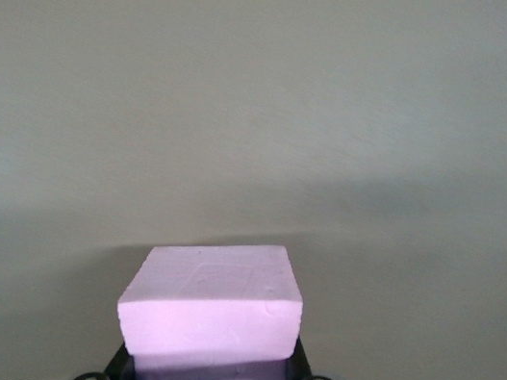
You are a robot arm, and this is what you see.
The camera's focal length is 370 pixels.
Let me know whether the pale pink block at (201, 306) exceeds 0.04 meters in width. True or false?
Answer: true
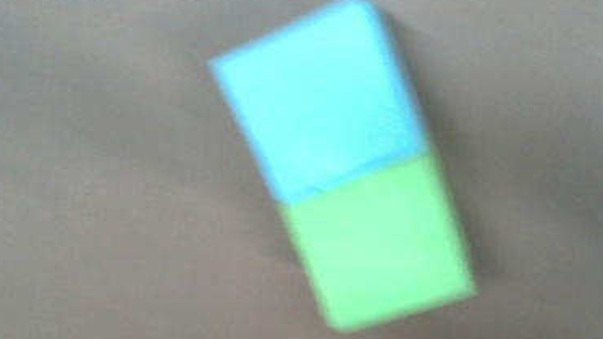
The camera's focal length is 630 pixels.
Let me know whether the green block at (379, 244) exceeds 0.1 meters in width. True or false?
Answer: false
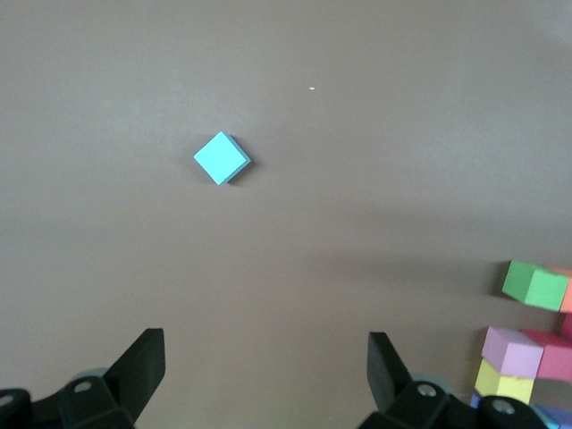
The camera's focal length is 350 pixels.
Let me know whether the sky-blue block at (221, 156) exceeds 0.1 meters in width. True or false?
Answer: false
